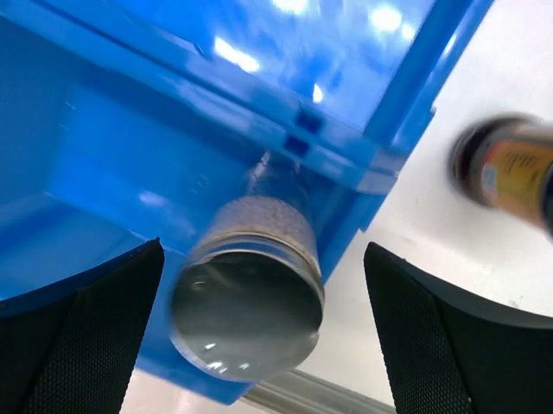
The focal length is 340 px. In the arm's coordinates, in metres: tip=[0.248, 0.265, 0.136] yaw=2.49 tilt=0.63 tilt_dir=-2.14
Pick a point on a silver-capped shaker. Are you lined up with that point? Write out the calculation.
Silver-capped shaker: at (248, 310)
Going straight down, the gripper lands at: (262, 249)
Error right in the image ≈ -0.001 m
Error up in the image ≈ -0.010 m
Image right, in the arm's axes = (cos(yaw), sin(yaw)) = (cos(2.49), sin(2.49)) = (-0.795, 0.606)
Image up, in the arm's axes = (-sin(yaw), cos(yaw)) = (-0.606, -0.795)
Move = error right × image right + error up × image up = -0.001 × (-0.795, 0.606) + (-0.010) × (-0.606, -0.795) = (0.007, 0.007) m
New position = tip + move = (0.248, 0.265) + (0.007, 0.007) = (0.255, 0.272) m
Distance to move = √(0.007² + 0.007²) = 0.010 m
Lined up (within 0.02 m)? 0.010 < 0.02, so yes
